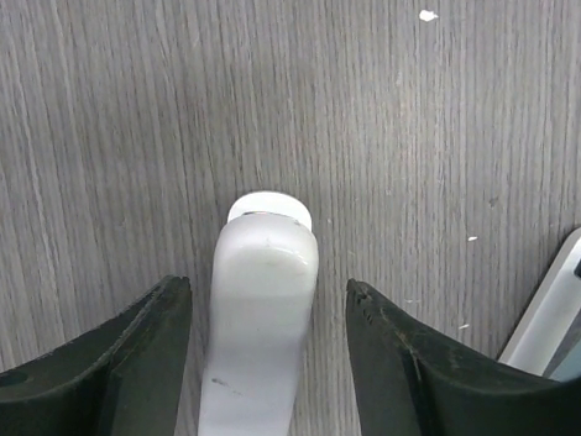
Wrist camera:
The distance between the lens and point (453, 415) is 2.5 in.
The camera sees point (260, 245) at a depth of 4.7 in.
Of point (401, 347) and point (397, 132), the one farther from the camera is point (397, 132).
Measured from the camera, the farther of point (430, 294) and point (257, 384) is point (430, 294).
